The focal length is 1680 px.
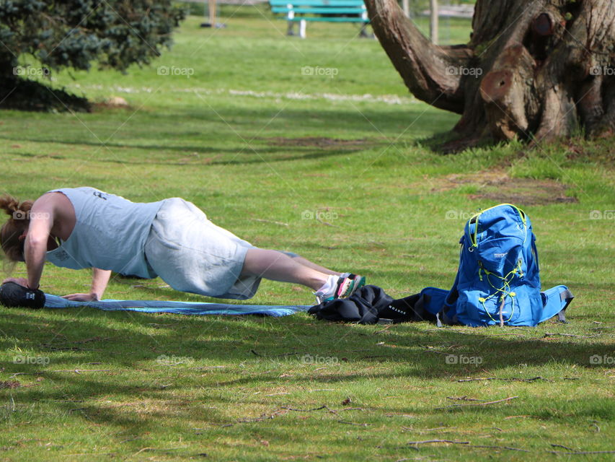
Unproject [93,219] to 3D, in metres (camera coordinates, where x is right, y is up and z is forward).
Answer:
(-1.61, 0.09, 12.58)

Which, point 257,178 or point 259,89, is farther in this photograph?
point 259,89

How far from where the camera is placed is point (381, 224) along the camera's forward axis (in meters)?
21.9

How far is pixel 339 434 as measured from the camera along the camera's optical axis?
766cm

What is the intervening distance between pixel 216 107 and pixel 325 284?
116ft

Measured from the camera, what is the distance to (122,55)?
42.0 meters

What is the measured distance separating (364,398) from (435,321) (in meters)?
3.84

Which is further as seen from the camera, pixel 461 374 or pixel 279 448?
pixel 461 374

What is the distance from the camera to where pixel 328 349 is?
1087 cm

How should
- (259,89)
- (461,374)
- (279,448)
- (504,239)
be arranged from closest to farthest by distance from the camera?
1. (279,448)
2. (461,374)
3. (504,239)
4. (259,89)

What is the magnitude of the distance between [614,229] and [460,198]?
3.51 meters

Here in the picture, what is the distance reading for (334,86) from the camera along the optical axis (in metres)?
59.0

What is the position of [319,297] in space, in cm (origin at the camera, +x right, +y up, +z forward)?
(9, -51, 1284)

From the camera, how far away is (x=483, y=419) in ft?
26.2

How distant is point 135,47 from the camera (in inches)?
1653

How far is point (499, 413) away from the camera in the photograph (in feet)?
26.6

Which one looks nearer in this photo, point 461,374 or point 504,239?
point 461,374

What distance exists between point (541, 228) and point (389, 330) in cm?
970

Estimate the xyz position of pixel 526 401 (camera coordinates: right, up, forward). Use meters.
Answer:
(1.09, -0.85, 8.37)

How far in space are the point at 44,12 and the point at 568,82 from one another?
55.6 feet

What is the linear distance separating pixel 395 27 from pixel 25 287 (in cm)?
1484

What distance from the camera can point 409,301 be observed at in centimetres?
1271

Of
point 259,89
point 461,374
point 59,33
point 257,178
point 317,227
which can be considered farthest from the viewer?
point 259,89
